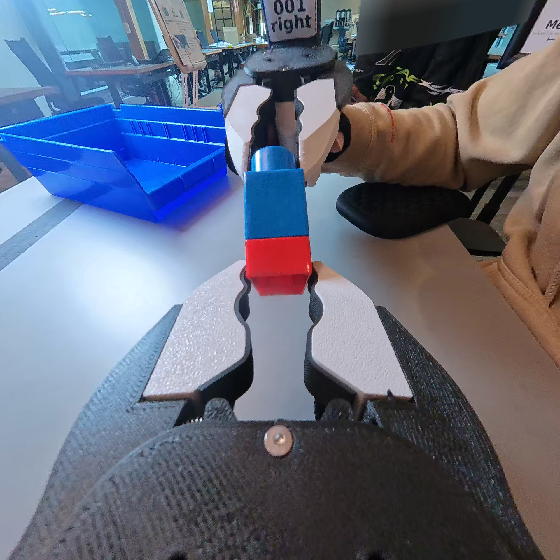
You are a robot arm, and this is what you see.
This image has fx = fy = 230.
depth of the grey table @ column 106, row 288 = 25.8 cm
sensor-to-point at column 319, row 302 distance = 9.7 cm
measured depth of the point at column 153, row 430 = 5.5 cm
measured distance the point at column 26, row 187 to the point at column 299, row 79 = 57.7 cm
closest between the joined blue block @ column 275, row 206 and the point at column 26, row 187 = the joined blue block @ column 275, row 206
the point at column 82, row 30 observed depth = 404.3 cm
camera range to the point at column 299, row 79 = 17.9 cm
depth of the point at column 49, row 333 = 22.0 cm
